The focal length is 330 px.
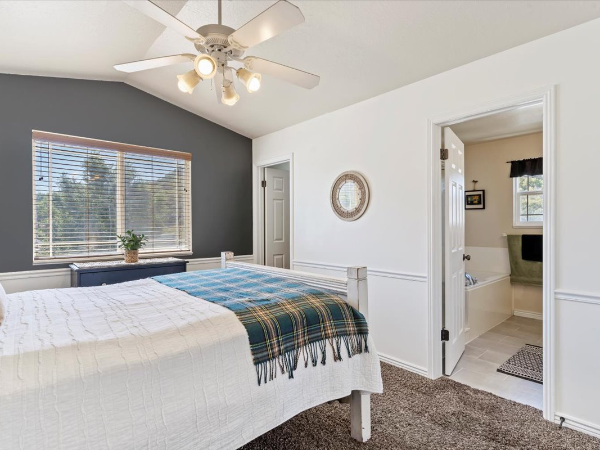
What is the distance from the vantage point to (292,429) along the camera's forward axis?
200 cm

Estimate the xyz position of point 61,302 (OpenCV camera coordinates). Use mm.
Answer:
(-1256, 407, 1748)

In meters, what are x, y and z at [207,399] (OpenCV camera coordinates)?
(-0.36, 0.68, 1.29)

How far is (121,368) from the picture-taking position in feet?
3.77

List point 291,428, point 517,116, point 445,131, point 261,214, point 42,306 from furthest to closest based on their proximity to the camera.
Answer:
1. point 261,214
2. point 517,116
3. point 445,131
4. point 291,428
5. point 42,306

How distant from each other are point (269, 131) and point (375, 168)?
1.82 m

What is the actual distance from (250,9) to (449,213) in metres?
2.20

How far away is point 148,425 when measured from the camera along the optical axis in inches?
45.9

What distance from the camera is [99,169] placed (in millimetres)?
3546

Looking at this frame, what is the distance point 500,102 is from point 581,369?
71.4 inches

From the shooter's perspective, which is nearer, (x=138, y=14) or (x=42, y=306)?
(x=42, y=306)

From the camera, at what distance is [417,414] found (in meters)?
2.18

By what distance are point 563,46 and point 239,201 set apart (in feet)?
12.0

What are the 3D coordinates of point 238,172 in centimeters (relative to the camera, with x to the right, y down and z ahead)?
(-85, -72, 458)

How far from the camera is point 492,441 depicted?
6.21 ft

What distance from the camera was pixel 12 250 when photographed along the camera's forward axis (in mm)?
3044

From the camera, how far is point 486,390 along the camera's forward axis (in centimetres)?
252

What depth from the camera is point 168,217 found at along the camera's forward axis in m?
4.04

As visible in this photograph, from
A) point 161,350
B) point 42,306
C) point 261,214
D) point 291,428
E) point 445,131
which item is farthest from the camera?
point 261,214

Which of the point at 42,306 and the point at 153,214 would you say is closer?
the point at 42,306

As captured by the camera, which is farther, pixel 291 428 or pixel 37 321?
pixel 291 428

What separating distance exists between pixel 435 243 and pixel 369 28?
1694mm

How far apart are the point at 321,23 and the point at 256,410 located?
2367mm
